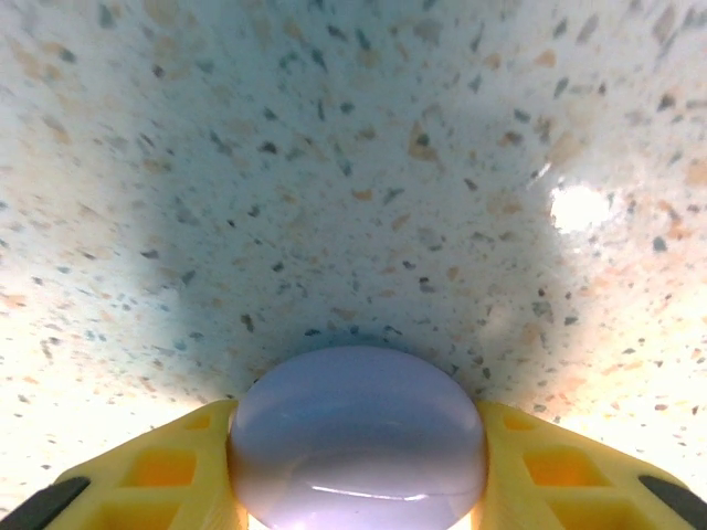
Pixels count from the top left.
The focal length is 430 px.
Q1. Taking 10 cm as the threshold, is the bench at pixel column 354, row 166 beyond it from the camera? Answer yes or no.
A1. No

Q2. Need depth of the purple case at pixel column 356, row 432 from the camera. [centimetres]
A2. Roughly 6.6 cm from the viewpoint.

Q3. Where along the depth axis is the surface at column 215, row 310, counting from the camera (centimetres)?
A3. I'd say 8.4 cm.

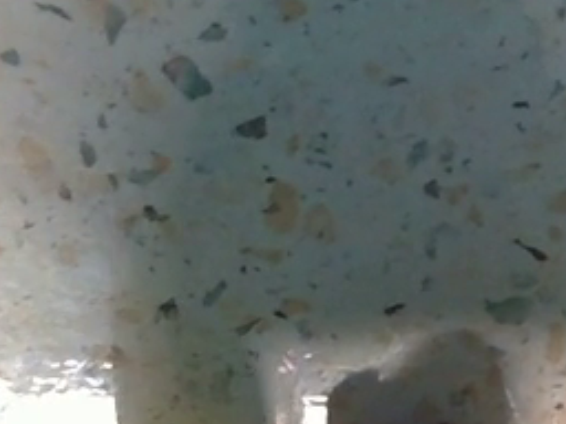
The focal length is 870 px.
Q4. Taking 6 cm as the threshold, is the surface at column 531, row 358 beyond it from the camera? Answer yes or no.
A4. Yes

Q5. Need depth of the surface at column 23, row 120 from the camera. [centimetres]
A5. Roughly 8.7 cm from the viewpoint.

Q6. Where along the depth axis is the surface at column 480, row 219, counting from the camera (centimetres)?
A6. I'd say 8.5 cm.

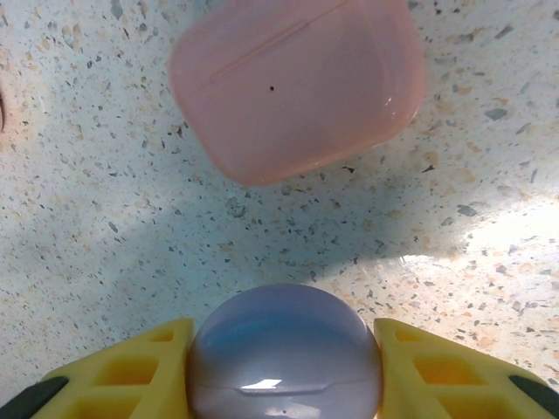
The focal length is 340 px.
Q7. Taking 20 cm as the threshold, is the surface at column 376, row 175 beyond it from the camera? Answer yes or no.
A7. No

Q8. Need depth of the pink case at pixel column 298, row 87 from the camera. [centimetres]
A8. Roughly 7.4 cm from the viewpoint.

Q9. Where along the depth axis is the surface at column 355, row 264, counting from the camera (centimetres)?
A9. I'd say 11.5 cm.

